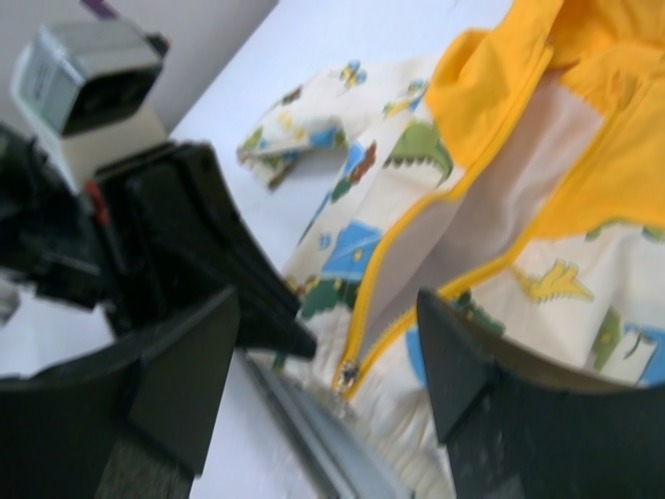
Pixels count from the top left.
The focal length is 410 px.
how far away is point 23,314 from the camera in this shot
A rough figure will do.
65 cm
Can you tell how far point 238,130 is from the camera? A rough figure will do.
54 cm
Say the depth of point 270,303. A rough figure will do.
21 cm
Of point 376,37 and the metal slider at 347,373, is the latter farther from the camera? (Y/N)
N
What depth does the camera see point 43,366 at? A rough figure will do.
56 cm
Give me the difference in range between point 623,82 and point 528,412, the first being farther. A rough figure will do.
21 cm
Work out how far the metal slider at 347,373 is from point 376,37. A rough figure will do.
42 cm
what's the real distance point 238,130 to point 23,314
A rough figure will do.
47 cm
